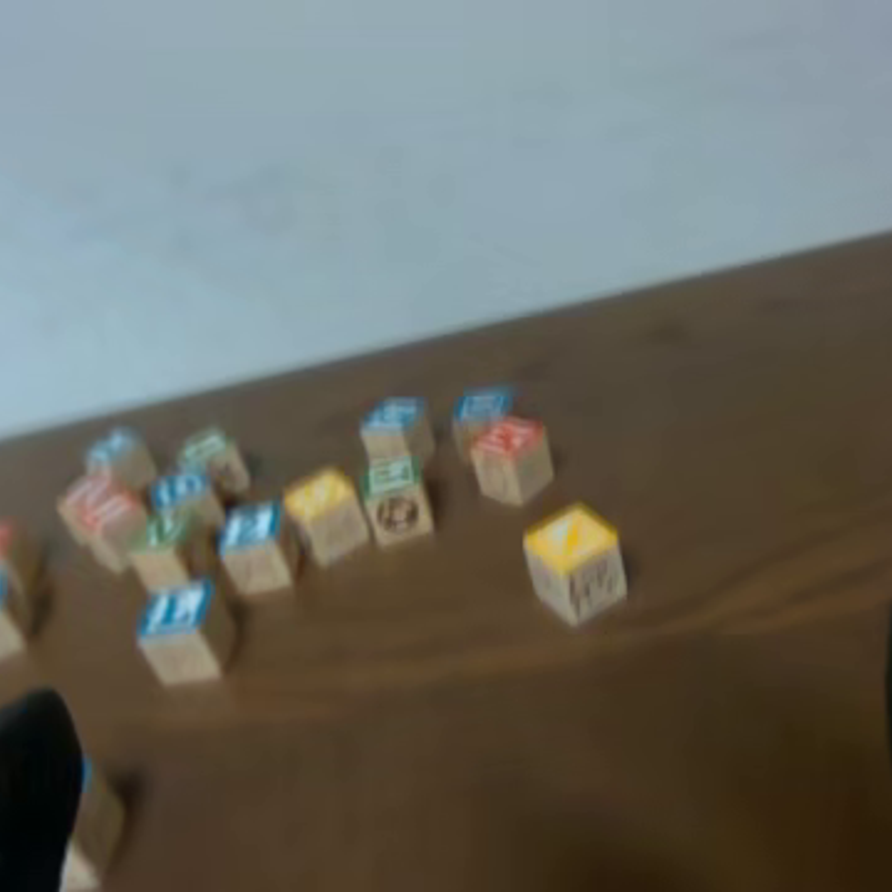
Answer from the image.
[request] How far does the hand need to go straight ahead to be even with the yellow block located at (576,533)?
[reply] 22.2 cm
[request] Which way is the yellow block located at (576,533) from the gripper, left or right?
[reply] right
